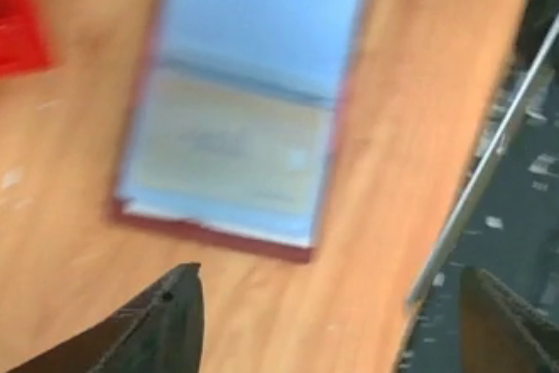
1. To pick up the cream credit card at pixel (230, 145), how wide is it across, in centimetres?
~5.6 centimetres
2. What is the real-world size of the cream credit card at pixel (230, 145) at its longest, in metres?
~0.092 metres
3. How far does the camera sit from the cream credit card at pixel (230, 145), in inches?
~14.1 inches
